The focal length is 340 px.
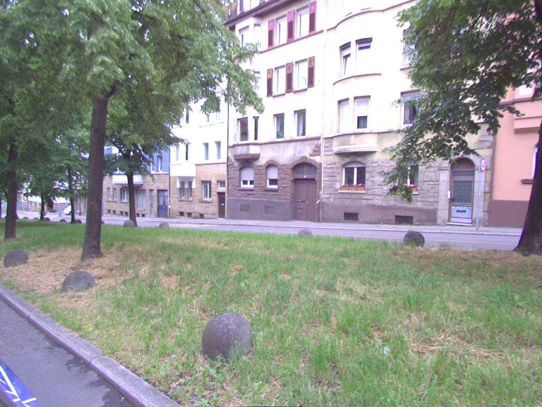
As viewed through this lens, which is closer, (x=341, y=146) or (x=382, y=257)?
(x=382, y=257)

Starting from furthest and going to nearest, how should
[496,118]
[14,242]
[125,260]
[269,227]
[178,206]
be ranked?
[178,206] > [269,227] > [14,242] > [125,260] > [496,118]

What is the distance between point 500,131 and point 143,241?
33.1ft

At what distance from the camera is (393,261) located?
6160 mm

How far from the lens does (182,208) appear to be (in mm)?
31329

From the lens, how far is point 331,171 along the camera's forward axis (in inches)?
811

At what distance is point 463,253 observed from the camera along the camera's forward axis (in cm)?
680

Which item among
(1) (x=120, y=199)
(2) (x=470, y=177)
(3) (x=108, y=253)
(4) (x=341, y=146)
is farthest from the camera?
(1) (x=120, y=199)

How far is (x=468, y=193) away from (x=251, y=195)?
14151 mm

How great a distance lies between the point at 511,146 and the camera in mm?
14587

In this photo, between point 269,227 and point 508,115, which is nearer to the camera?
point 508,115

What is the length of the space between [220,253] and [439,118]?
5.47m

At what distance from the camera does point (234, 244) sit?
9.64 metres

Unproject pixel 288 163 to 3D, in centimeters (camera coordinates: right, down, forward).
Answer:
(120, -260, 2282)

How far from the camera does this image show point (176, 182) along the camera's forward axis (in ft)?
105

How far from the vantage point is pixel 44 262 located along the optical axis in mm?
8580

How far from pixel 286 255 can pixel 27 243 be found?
32.0 ft

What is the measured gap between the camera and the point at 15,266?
26.3 ft

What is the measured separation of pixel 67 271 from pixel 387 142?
16.0m

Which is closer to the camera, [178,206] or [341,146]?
[341,146]

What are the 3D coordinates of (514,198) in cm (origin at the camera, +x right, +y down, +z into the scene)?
(1047, -20, 1457)

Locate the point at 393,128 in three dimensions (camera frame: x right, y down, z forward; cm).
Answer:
(652, -387, 1796)

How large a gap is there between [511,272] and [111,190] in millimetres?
43228
